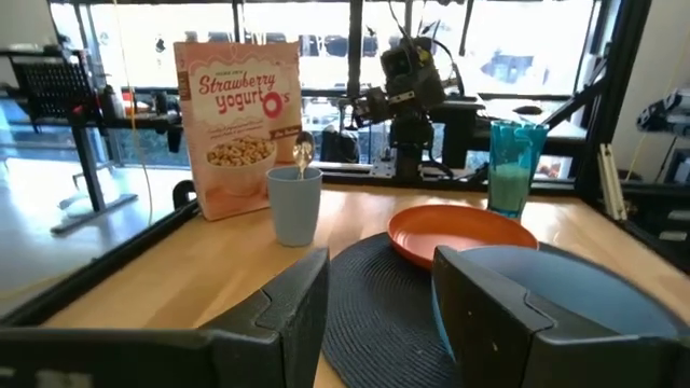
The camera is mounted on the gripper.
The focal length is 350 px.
Question: hey which is further back, point <611, 238> or point <96, 315>
Tell me briefly.
Answer: Point <611, 238> is further.

Question: hey which is further back, point <8, 170> or point <156, 277>
Tell me briefly.
Answer: Point <8, 170> is further.

Question: hey which is further back, point <622, 80> or point <46, 298>
Tell me briefly.
Answer: Point <622, 80> is further.

Question: Are the camera and point <104, 324> separated by more than 20 cm? (yes/no)
Answer: Yes

Question: Please give distance of point <104, 324> from point <8, 170>. Tell me briefly.
Answer: Somewhere around 461.2 cm.

Question: What's the spatial distance between point <46, 298> and point <96, 315>? Tell me briefly.
Answer: That's roughly 5.4 cm.

